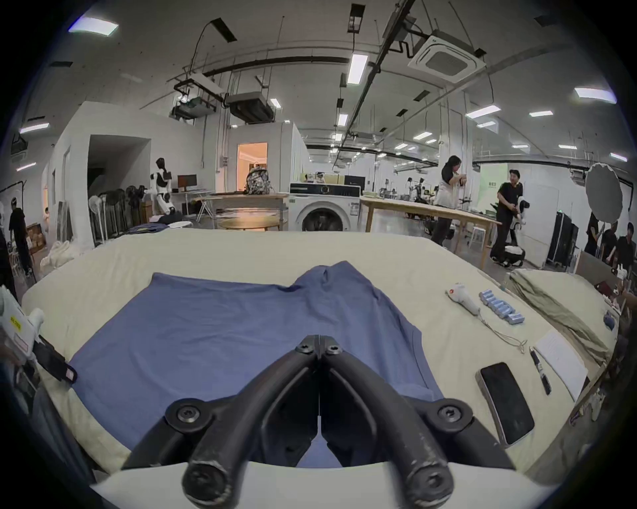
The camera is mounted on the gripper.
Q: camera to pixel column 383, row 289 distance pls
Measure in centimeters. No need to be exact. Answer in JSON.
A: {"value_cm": 49}
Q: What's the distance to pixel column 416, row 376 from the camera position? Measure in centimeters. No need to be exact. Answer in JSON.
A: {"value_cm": 23}
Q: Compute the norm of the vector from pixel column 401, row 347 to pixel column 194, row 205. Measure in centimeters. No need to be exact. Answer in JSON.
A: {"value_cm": 603}
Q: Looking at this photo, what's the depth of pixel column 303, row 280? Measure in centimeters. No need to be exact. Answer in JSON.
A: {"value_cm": 45}
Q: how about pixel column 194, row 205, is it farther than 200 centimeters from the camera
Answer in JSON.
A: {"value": true}
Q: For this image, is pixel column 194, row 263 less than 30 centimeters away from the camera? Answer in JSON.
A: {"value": false}
